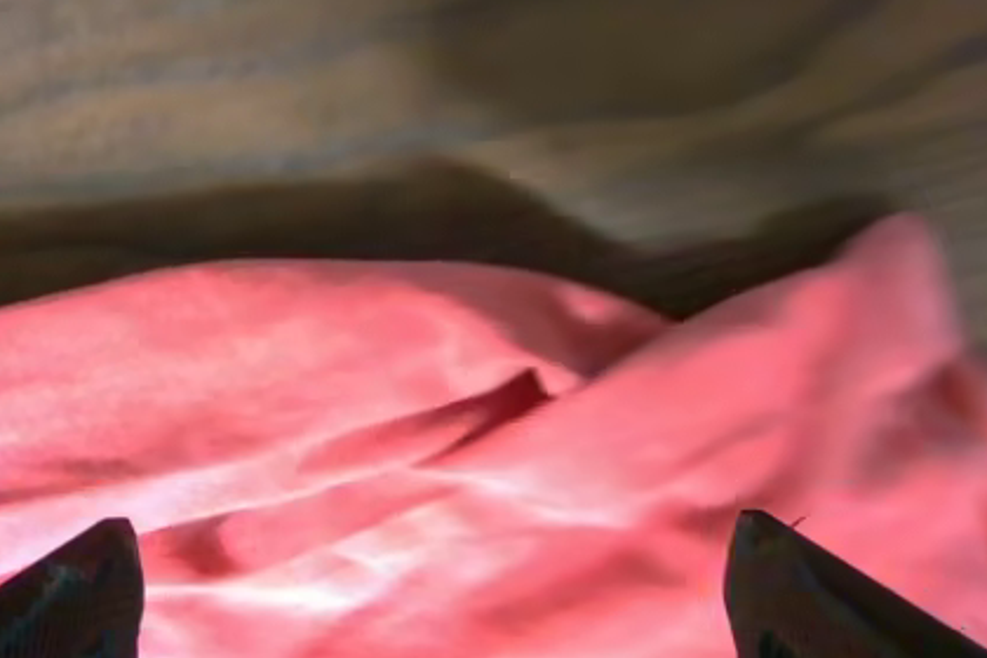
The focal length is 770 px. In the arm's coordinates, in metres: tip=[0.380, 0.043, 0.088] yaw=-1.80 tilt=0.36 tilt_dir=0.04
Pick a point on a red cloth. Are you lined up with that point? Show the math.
Red cloth: pixel (426, 457)
Spot straight below the gripper: (464, 419)
Offset right in the image ~ -0.008 m
Offset up in the image ~ -0.009 m
Image right, in the arm's axes = (cos(yaw), sin(yaw)) = (cos(-1.80), sin(-1.80)) = (-0.227, -0.974)
Image up, in the arm's axes = (-sin(yaw), cos(yaw)) = (0.974, -0.227)
Move = offset right * image right + offset up * image up = -0.008 * (-0.227, -0.974) + (-0.009) * (0.974, -0.227) = (-0.007, 0.010) m
Goal = tip + move = (0.380, 0.043) + (-0.007, 0.010) = (0.373, 0.053) m
Length of the move = sqrt((-0.007)**2 + 0.010**2) = 0.012 m
Lined up (within 0.02 m)? 0.012 < 0.02, so yes
